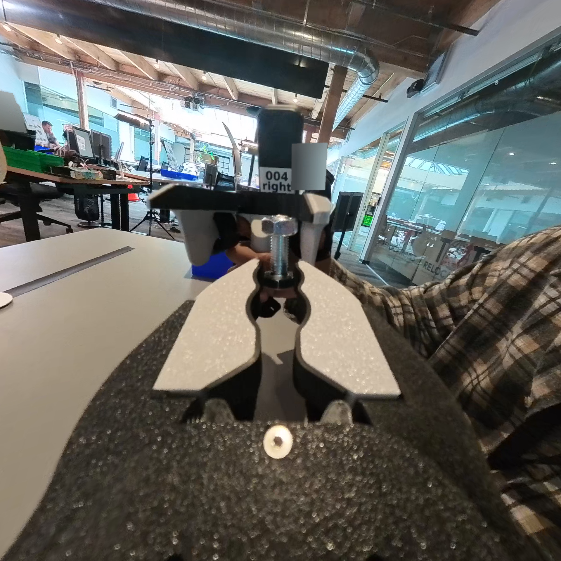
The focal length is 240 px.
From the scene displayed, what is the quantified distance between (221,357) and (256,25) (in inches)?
168.37

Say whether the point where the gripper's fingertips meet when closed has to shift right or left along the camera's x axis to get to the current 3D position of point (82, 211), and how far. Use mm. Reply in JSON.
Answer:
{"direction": "left", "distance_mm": 2358}

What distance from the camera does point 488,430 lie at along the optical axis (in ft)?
0.905

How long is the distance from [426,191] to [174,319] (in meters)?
3.867

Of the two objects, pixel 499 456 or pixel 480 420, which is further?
pixel 480 420

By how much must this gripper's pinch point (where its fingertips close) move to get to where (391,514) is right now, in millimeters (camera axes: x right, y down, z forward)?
(20, 50, -103)

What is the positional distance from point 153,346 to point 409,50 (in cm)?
477.7

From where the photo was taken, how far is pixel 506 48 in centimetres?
211.7

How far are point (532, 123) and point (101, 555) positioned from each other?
350.8cm

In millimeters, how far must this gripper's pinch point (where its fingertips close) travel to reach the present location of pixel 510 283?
334

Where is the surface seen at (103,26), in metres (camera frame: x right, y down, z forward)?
(-2.577, -3.703, 3.435)

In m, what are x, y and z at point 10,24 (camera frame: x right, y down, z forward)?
(-5.380, -5.106, 4.693)

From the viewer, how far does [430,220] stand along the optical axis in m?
3.062

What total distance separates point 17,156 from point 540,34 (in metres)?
4.075

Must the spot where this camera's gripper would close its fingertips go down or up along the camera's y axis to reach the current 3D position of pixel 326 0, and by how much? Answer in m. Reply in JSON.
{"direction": "up", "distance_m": 3.436}

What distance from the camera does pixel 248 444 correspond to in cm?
4.9

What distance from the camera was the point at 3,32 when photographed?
16.241ft

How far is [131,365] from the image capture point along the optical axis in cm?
6.8

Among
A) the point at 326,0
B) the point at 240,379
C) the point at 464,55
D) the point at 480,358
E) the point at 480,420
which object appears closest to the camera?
the point at 240,379

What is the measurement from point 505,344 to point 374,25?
4412mm

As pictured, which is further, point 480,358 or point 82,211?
point 82,211

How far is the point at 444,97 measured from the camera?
2.863 metres

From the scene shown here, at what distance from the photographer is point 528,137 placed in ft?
7.157

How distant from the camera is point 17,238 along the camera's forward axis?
2.278m

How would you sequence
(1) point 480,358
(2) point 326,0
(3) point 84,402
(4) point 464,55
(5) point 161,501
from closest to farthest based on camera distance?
1. (5) point 161,501
2. (3) point 84,402
3. (1) point 480,358
4. (4) point 464,55
5. (2) point 326,0

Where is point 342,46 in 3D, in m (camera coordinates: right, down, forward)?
(0.786, -2.953, 2.964)

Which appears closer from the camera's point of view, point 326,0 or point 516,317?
point 516,317
